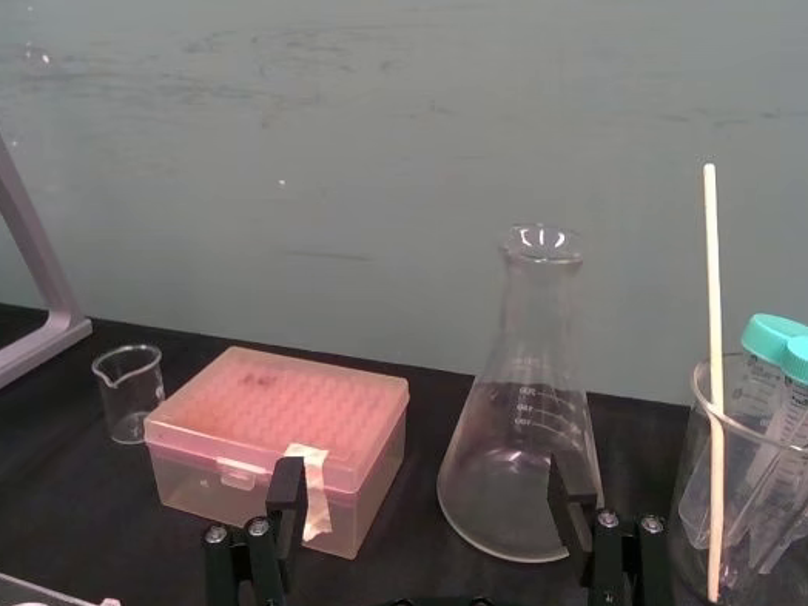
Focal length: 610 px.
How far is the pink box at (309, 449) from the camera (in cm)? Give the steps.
True size ≈ 12.7 cm
Opposite edges: (159, 406), (395, 474)
Apparent size = sqrt((395 - 159)^2 + (474 - 406)^2) = 246 px
Distance = focal length * true size / apparent size = 610 * 12.7 / 246 = 31.5 cm
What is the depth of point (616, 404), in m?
0.40
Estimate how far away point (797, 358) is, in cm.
22.9
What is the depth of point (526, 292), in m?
0.26
